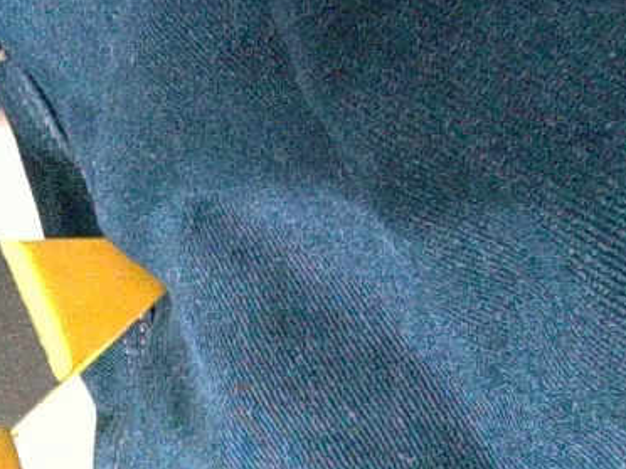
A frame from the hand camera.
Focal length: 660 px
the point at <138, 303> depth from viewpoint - 17cm
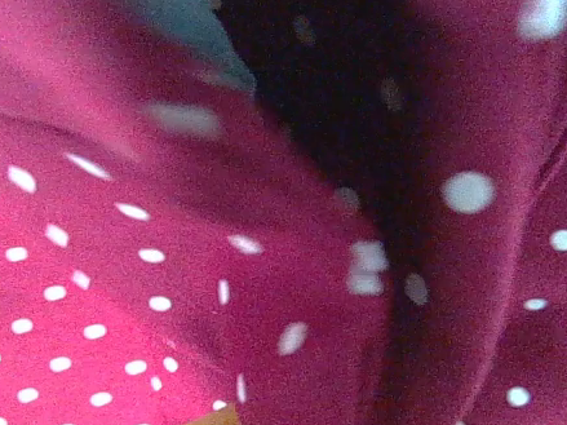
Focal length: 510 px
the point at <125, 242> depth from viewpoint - 9cm
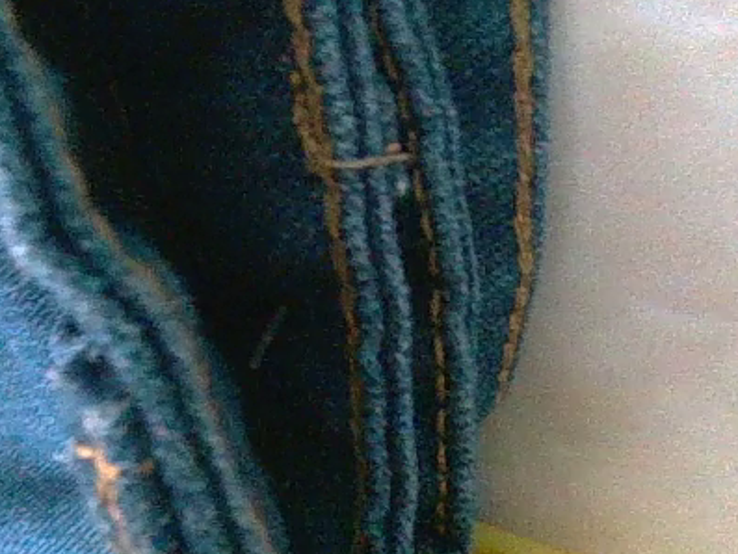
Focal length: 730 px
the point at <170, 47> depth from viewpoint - 8cm
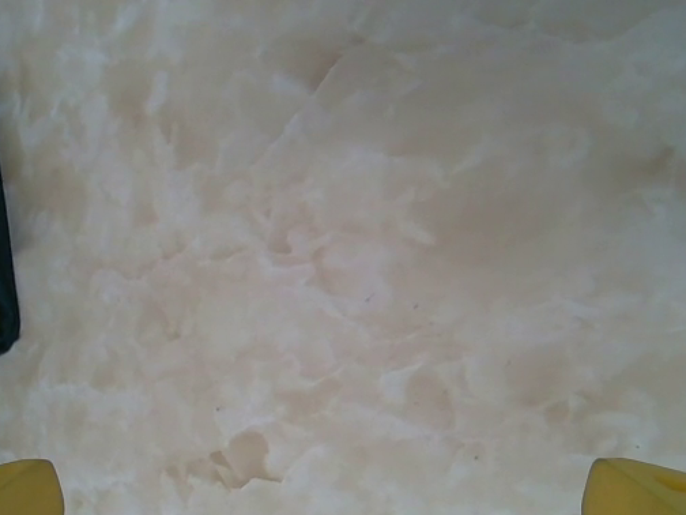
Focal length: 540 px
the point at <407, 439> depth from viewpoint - 22cm
